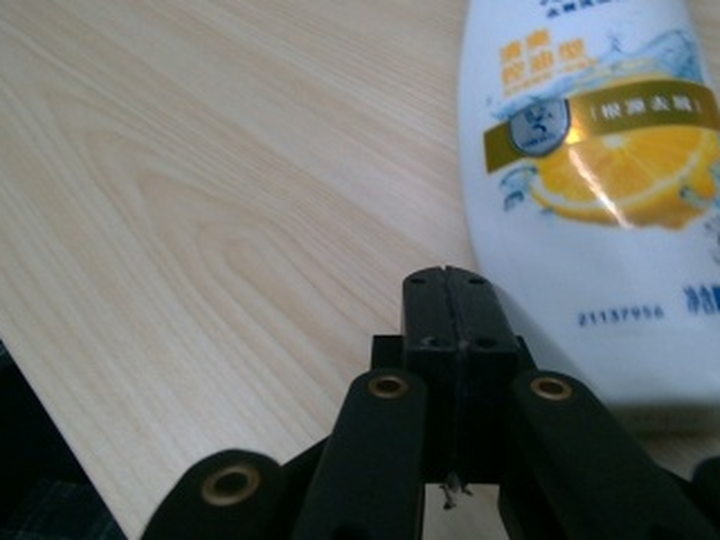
estimated depth of the white plastic bottle at column 640, row 226 - 3.6 inches
viewer distance to point column 388, row 39 - 7.2 inches
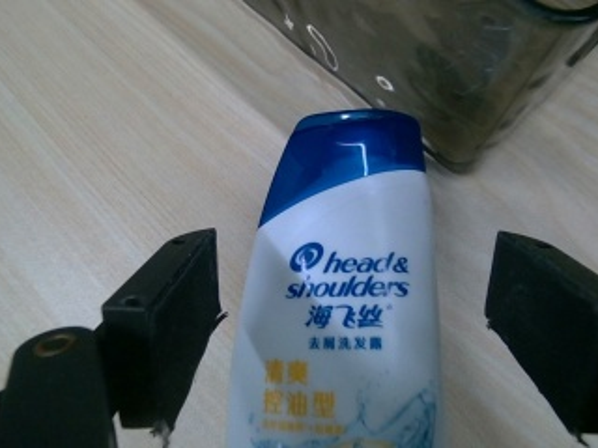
estimated depth of the white shampoo bottle at column 342, row 308 - 4.1 inches
viewer distance to point column 507, row 217 - 5.7 inches
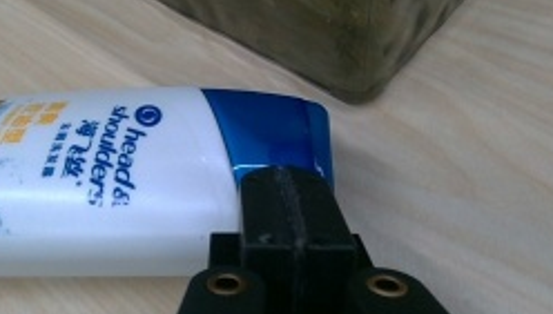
estimated depth of the bottle at column 16, row 179 - 4.7 inches
viewer distance to point column 516, row 226 - 5.5 inches
